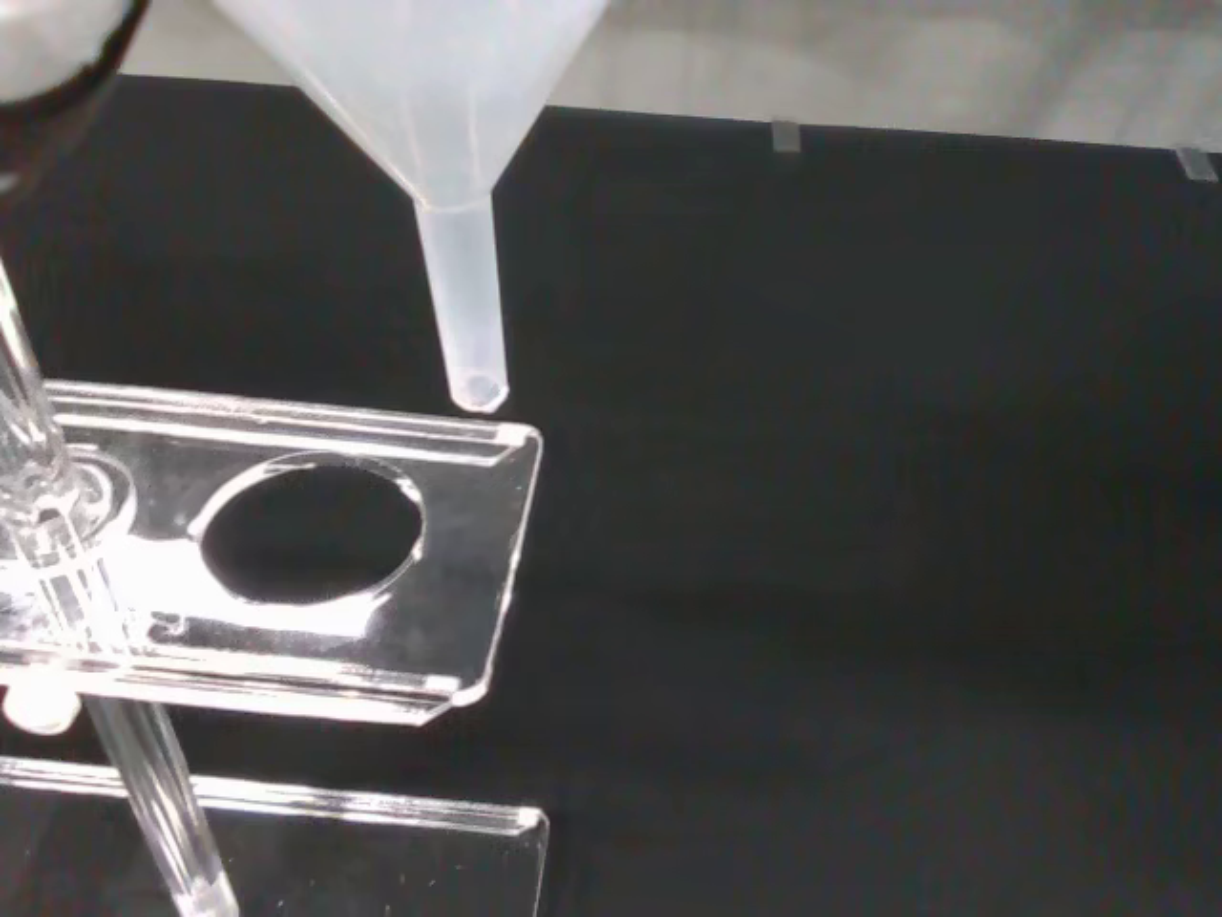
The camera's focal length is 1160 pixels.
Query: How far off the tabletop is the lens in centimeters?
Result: The camera is at 35.9 cm.
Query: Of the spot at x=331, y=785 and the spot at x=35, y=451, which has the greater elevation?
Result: The spot at x=35, y=451 is higher.
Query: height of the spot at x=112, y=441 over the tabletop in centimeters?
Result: Its height is 18.8 cm.
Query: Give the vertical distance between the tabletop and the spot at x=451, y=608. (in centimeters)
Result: It's 18.6 cm up.
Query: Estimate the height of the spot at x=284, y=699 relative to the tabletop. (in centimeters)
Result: It's 17.9 cm up.
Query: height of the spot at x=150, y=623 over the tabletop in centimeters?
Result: It's 18.3 cm up.
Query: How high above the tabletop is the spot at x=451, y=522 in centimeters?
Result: Its height is 18.7 cm.
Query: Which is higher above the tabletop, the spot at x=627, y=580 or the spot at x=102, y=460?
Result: It's the spot at x=102, y=460.
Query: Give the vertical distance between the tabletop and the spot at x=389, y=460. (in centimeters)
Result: Its height is 18.6 cm.
